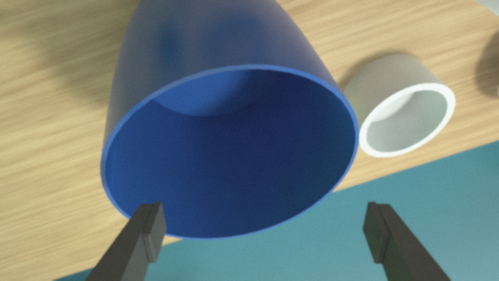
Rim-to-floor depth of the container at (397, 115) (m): 0.030
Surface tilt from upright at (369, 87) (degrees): 2
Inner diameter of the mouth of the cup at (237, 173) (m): 0.091
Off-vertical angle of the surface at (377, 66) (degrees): 3
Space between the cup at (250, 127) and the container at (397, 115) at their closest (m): 0.048
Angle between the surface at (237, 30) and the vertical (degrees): 1
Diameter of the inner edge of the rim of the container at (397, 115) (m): 0.052
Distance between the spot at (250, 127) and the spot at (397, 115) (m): 0.117
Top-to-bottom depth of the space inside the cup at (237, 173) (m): 0.081
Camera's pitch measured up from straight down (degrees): 47
